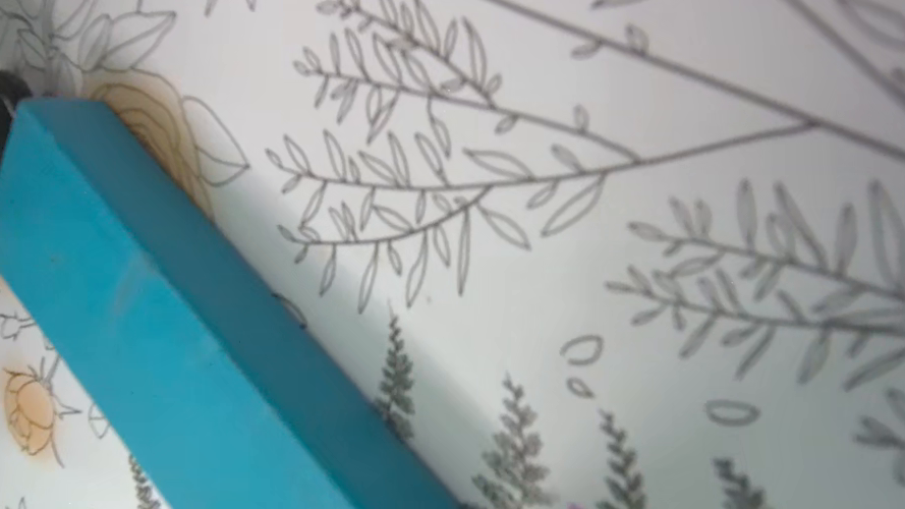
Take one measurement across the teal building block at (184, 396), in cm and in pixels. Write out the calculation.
Physical size ≈ 3.1 cm
Edge pixels: (124, 441), (291, 318)
Apparent size = √((291 - 124)² + (441 - 318)²) = 207 px
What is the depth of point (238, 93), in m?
0.100
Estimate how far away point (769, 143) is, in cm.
6.7
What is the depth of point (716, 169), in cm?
7.0
